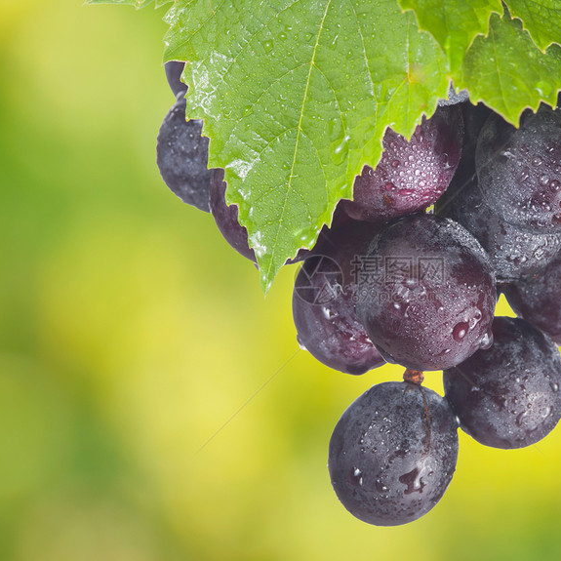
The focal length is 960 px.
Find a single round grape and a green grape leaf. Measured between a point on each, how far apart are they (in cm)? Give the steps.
Single round grape: at (426, 293), depth ≈ 14.2 cm
Green grape leaf: at (516, 70), depth ≈ 13.5 cm
Difference across the image ≈ 3.3 cm
Depth difference = 14.2 - 13.5 = 0.7 cm
Straight-line distance = √(difference across the image² + depth difference²) = √(3.3² + 0.7²) = 3.4 cm
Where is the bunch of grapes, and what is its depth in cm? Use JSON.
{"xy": [458, 269], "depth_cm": 14.3}
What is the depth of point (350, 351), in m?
0.163
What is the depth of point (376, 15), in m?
0.134
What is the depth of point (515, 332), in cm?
16.6
